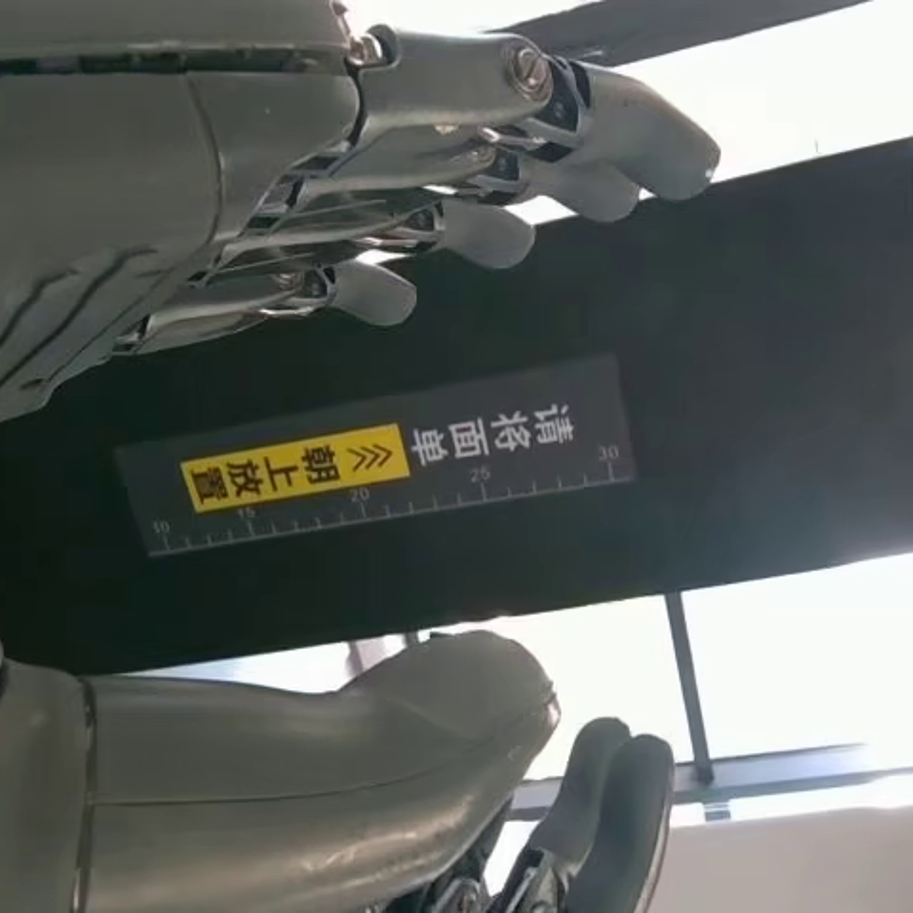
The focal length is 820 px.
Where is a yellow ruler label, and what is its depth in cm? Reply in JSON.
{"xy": [385, 459], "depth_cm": 30.0}
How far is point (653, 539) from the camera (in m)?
0.29
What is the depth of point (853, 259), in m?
0.26
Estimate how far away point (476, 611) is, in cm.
31.3
